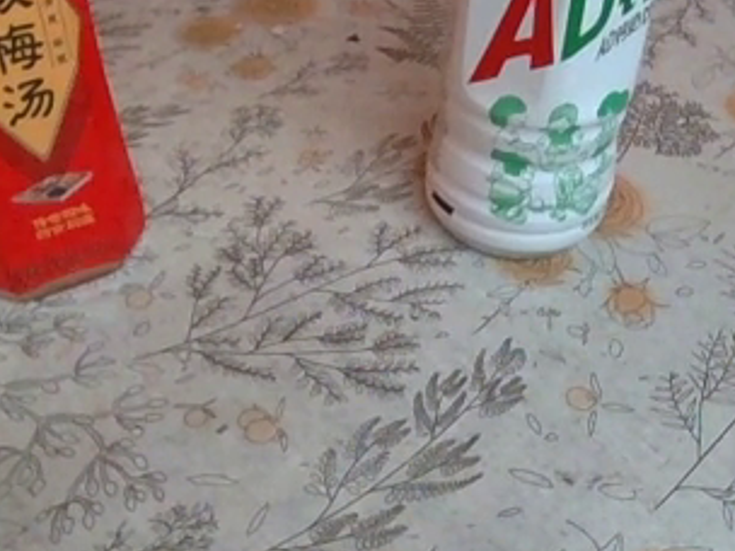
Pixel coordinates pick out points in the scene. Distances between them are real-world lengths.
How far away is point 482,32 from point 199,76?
16.9cm

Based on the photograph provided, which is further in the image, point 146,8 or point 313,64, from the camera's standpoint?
point 146,8

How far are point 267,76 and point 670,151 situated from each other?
0.176 meters

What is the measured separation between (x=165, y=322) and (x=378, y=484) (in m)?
0.093

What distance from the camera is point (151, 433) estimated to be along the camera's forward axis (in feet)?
0.925

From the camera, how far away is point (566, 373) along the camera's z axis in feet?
0.989

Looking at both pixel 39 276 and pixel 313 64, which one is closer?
pixel 39 276

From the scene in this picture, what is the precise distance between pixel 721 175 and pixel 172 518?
251mm

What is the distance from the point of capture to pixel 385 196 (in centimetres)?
36.1

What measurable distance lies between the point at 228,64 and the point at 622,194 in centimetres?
18.4

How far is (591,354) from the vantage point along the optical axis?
0.308 meters

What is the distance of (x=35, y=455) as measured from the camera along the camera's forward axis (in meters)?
0.275

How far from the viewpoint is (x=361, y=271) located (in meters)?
0.332

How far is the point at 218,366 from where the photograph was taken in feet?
0.987

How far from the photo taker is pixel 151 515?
0.859 feet

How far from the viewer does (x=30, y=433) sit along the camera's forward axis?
0.919ft

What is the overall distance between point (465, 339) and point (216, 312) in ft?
0.273

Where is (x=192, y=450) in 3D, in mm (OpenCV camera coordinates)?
(-51, 51, 278)

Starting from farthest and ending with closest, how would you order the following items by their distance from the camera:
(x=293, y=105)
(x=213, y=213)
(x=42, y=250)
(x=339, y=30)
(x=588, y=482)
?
(x=339, y=30) > (x=293, y=105) > (x=213, y=213) > (x=42, y=250) > (x=588, y=482)

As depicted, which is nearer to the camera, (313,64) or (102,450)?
(102,450)

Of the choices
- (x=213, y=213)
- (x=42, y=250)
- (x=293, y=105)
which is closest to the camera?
(x=42, y=250)

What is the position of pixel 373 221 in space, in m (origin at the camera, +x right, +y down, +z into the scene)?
(0.002, -0.020, 0.352)

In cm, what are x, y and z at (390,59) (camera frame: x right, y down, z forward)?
(1.0, -9.9, 43.1)
